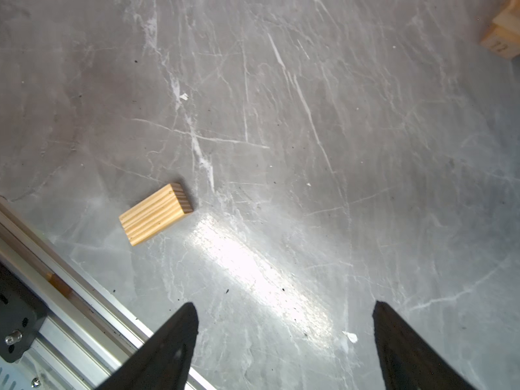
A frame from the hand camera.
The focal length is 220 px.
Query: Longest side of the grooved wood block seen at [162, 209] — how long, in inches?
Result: About 2.5 inches.
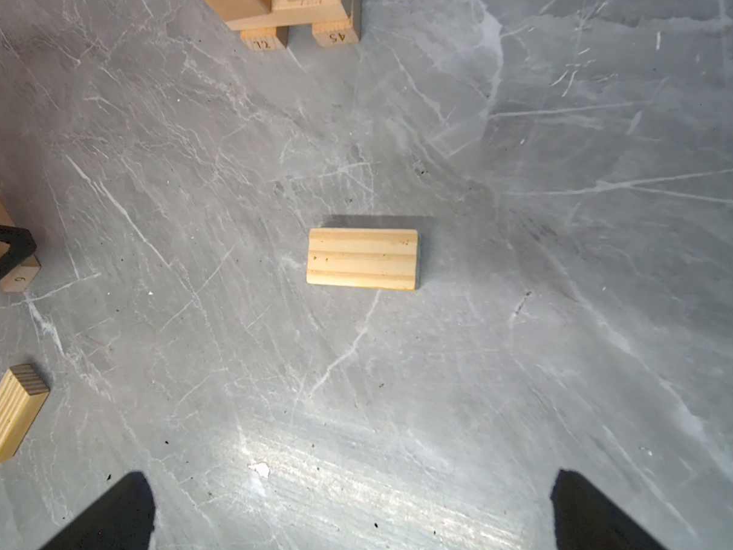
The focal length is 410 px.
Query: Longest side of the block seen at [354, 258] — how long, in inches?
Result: About 2.3 inches.
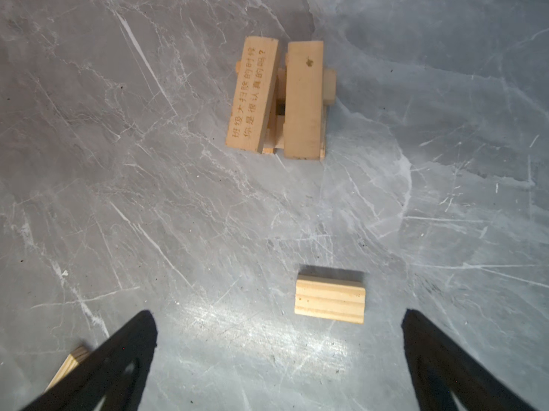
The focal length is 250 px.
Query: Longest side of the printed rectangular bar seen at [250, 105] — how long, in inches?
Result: About 2.9 inches.
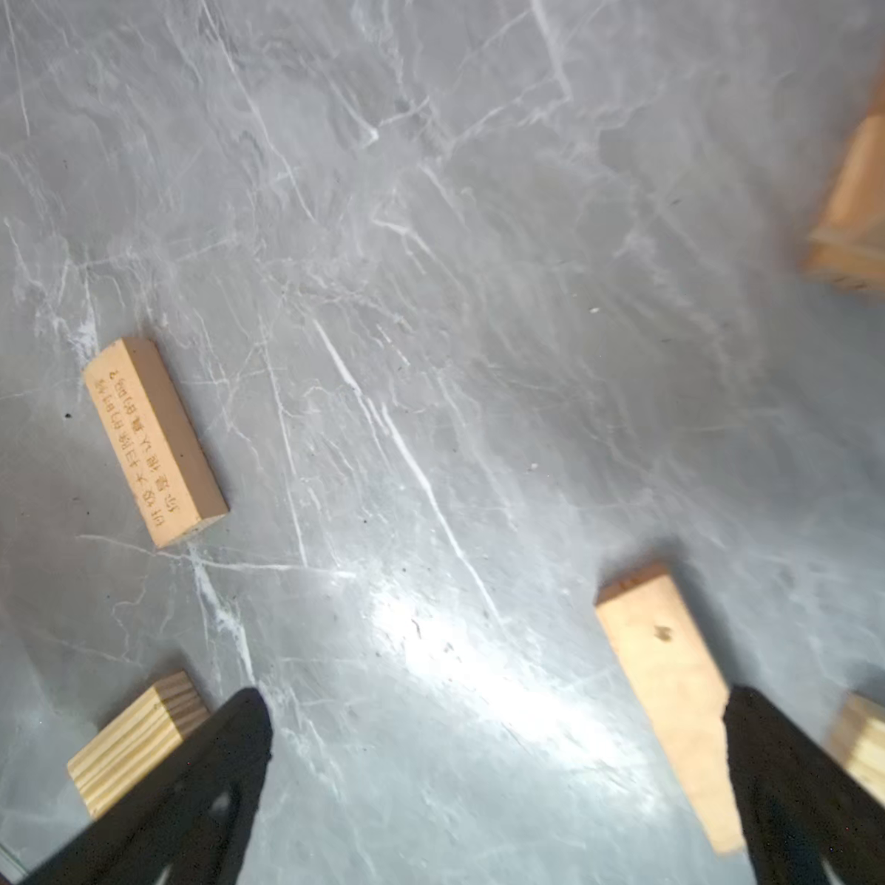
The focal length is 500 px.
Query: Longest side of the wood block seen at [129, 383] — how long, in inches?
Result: About 3.0 inches.
